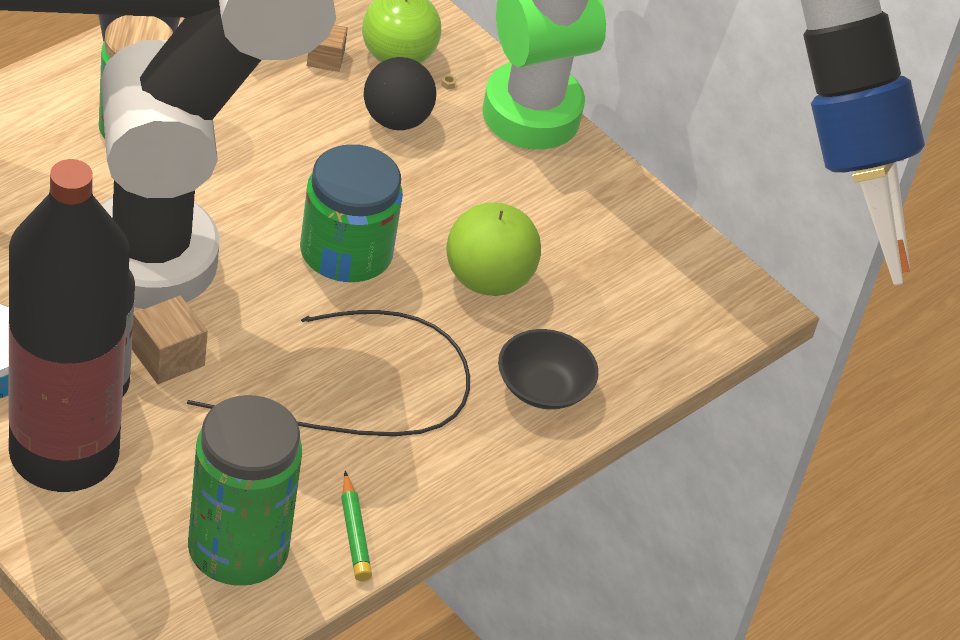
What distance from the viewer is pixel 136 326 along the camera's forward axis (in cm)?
209.7

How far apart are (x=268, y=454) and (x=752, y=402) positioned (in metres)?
0.707

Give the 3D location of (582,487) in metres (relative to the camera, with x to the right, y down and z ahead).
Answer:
(0.111, 0.181, 2.750)

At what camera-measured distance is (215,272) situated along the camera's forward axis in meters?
2.187

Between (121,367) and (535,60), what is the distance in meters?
0.528

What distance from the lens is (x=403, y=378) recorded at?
7.039 feet

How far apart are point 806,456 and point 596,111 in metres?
0.387

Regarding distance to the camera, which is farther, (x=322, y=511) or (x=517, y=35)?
(x=517, y=35)

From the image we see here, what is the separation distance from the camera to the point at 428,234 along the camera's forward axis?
7.425 ft

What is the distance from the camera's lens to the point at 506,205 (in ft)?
7.222

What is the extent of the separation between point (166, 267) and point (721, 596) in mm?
783

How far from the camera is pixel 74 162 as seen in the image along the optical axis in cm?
182.7

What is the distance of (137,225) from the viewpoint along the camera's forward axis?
211.6 cm

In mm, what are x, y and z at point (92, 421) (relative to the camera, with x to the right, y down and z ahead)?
(-298, 78, 1964)

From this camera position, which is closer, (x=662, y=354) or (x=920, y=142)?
(x=920, y=142)

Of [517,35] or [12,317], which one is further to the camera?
[517,35]

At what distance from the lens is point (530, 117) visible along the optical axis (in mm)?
2332
